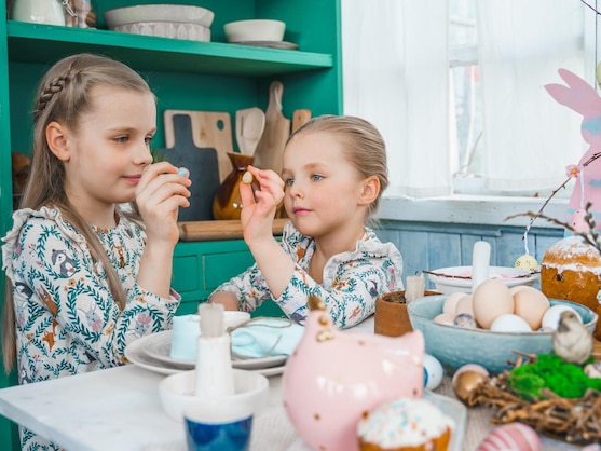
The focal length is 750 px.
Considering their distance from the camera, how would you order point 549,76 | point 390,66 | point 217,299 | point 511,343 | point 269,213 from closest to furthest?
point 511,343 → point 269,213 → point 217,299 → point 549,76 → point 390,66

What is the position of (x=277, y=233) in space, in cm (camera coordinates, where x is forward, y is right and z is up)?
(261, -8, -3)

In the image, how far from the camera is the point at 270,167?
2884 millimetres

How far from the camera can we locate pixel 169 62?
2.61m

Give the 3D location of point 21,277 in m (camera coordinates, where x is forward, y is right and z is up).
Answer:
(1.48, -0.55, -0.10)

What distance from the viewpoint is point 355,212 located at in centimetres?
174

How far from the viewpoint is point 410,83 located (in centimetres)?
272

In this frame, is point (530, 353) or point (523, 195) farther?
point (523, 195)

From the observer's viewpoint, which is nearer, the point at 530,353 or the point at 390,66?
the point at 530,353

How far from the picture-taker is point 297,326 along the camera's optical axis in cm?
105

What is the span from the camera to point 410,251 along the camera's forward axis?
2.90m

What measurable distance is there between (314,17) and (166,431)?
2.27 m

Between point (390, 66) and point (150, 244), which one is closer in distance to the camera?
point (150, 244)

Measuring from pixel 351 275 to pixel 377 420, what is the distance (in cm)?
94

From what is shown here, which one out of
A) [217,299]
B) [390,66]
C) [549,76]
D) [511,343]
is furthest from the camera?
[390,66]

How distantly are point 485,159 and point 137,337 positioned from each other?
153cm

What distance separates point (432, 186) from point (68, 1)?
134cm

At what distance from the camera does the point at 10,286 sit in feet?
5.38

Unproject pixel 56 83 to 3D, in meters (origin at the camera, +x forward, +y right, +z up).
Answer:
(1.64, -0.53, 0.31)

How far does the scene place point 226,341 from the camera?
2.50 ft

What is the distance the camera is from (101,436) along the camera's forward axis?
31.1 inches

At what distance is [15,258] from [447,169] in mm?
1585

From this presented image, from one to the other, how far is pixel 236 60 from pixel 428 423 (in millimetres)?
2199
